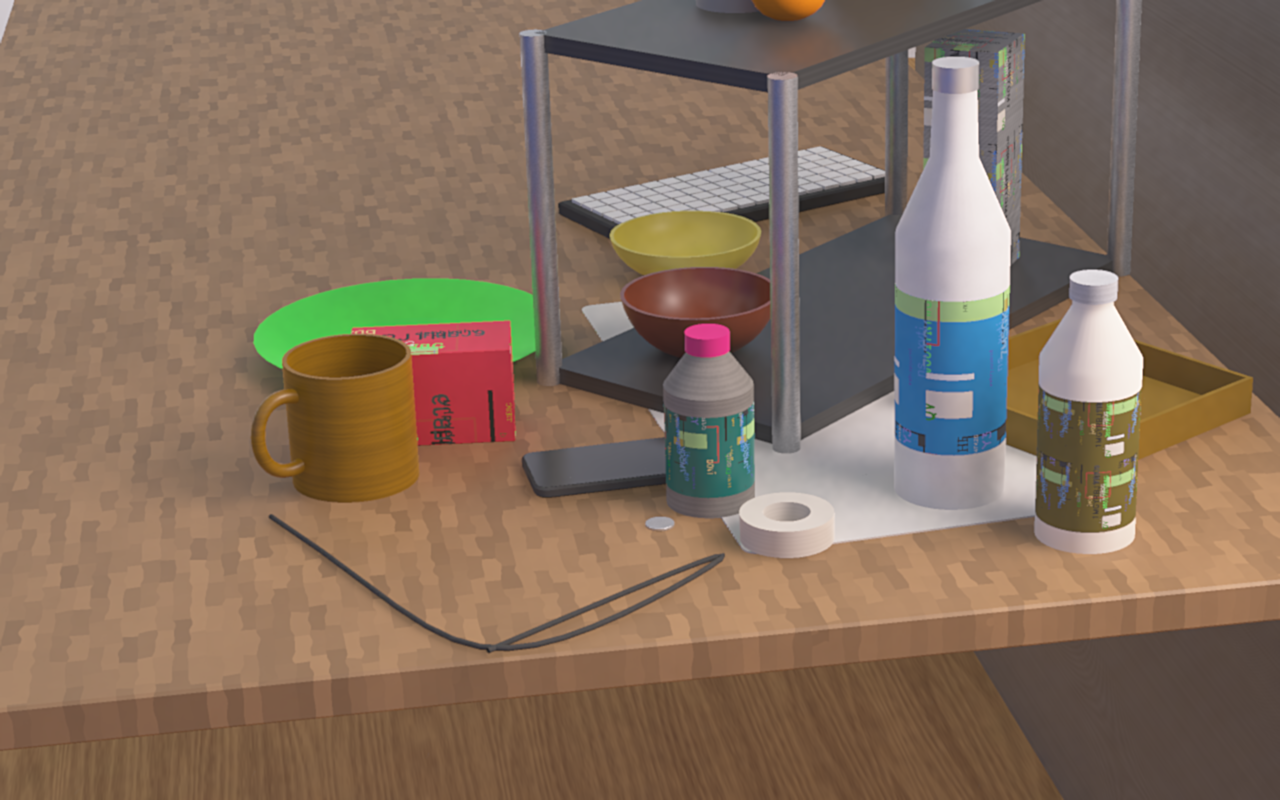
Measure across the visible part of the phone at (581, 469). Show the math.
True size ≈ 9.8 cm
Opposite edges: (527, 476), (664, 460)
Apparent size = sqrt((664 - 527)^2 + (476 - 460)^2) = 138 px
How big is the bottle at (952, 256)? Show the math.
True size ≈ 30.6 cm
Opposite edges: (947, 509), (957, 57)
Apparent size = sqrt((957 - 947)^2 + (509 - 57)^2) = 452 px
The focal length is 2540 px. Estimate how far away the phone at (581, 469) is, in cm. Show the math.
Distance from the camera = focal length * true size / apparent size = 2540 * 9.8 / 138 = 180.4 cm
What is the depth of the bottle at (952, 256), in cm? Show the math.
Distance from the camera = focal length * true size / apparent size = 2540 * 30.6 / 452 = 172.0 cm
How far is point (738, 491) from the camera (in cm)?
172.4
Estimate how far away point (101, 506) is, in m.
1.778
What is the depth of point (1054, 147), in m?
2.957
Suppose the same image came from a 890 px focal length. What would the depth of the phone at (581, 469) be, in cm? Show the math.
Distance from the camera = focal length * true size / apparent size = 890 * 9.8 / 138 = 63.2 cm
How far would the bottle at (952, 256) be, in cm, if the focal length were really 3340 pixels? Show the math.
Distance from the camera = focal length * true size / apparent size = 3340 * 30.6 / 452 = 226.1 cm
